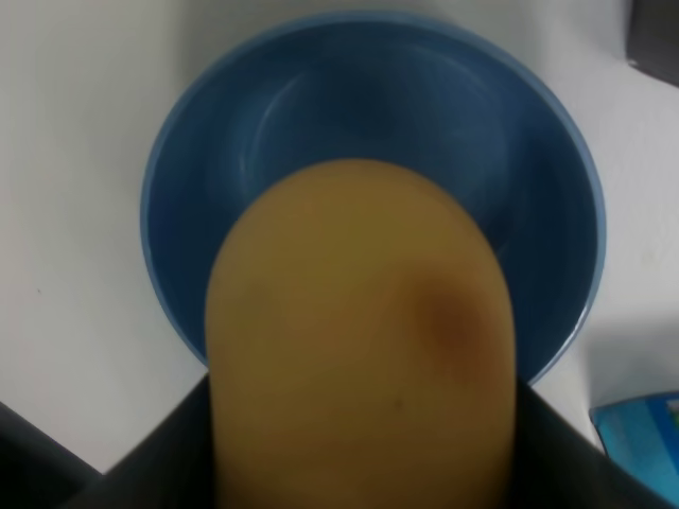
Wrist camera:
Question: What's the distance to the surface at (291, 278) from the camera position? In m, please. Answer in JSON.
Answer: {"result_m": 0.088}

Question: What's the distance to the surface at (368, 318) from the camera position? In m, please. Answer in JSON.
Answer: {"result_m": 0.086}

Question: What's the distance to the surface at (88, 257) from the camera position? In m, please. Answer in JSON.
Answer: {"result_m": 0.230}

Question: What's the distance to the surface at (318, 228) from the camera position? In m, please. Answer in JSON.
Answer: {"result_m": 0.091}

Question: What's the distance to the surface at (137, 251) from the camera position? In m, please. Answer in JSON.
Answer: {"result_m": 0.227}

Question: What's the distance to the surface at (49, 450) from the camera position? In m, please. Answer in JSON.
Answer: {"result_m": 0.271}

